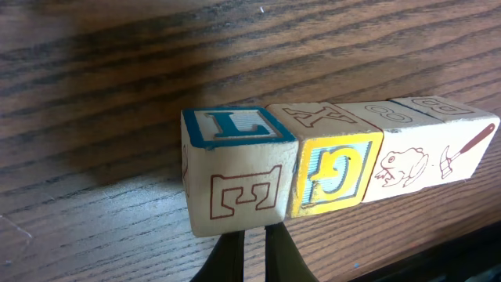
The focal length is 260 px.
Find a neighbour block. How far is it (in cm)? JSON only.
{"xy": [239, 145], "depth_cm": 6.5}
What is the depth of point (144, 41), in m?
0.07
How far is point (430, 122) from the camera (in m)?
0.09
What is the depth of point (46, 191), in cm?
8.3
